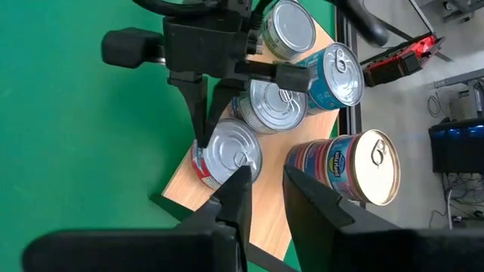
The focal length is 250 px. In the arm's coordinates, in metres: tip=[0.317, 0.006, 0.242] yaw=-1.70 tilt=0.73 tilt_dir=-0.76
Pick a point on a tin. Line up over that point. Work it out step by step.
Tin: at (232, 151)
Where the gripper would land: (167, 182)
Offset right in the image ≈ 0.068 m
Offset up in the image ≈ 0.038 m
Image right, in the arm's axes = (cos(yaw), sin(yaw)) = (cos(-1.70), sin(-1.70)) = (-0.129, -0.992)
Image up, in the arm's axes = (-sin(yaw), cos(yaw)) = (0.992, -0.129)
Move = offset right × image right + offset up × image up = 0.068 × (-0.129, -0.992) + 0.038 × (0.992, -0.129) = (0.029, -0.072) m
Goal = tip + move = (0.317, 0.006) + (0.029, -0.072) = (0.346, -0.066) m
Distance to move = √(0.029² + (-0.072)²) = 0.078 m
Lined up already (within 0.02 m)? 0.078 ≥ 0.02, so no
